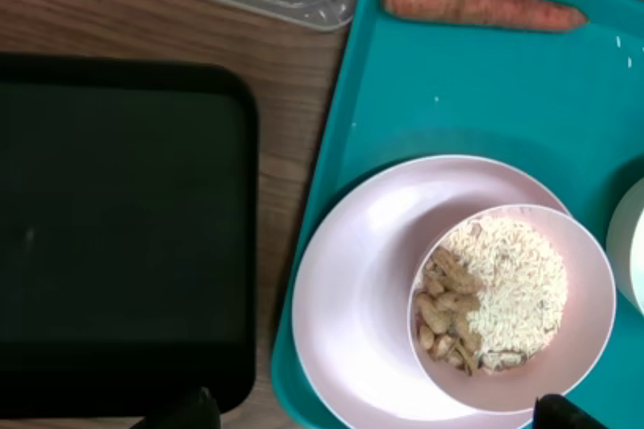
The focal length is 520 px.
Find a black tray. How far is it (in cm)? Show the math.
Location: (65, 166)
Endpoints: (63, 59), (63, 415)
Size in the image = 415 - 59 = 356 px
Actual size: about 19.9 cm
Depth = focal length * actual size / size in the image = 520 * 19.9 / 356 = 29.1 cm
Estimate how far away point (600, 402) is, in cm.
35.3
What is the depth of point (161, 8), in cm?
28.3
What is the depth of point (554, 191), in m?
0.33
